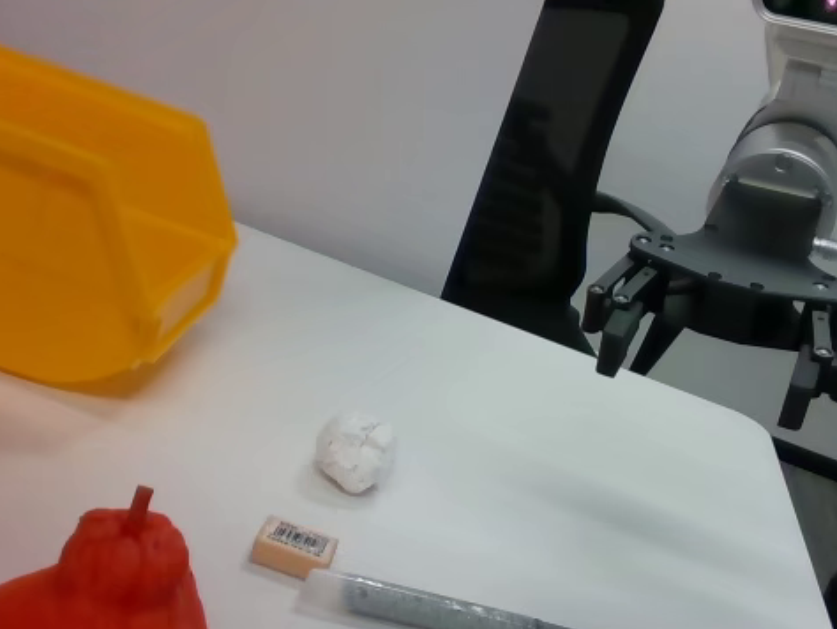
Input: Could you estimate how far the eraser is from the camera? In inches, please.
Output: In this image, the depth of the eraser is roughly 17.5in.
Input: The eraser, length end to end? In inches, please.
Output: The estimate for the length of the eraser is 1.3in.
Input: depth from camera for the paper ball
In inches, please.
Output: The distance from the camera to the paper ball is 20.2in.
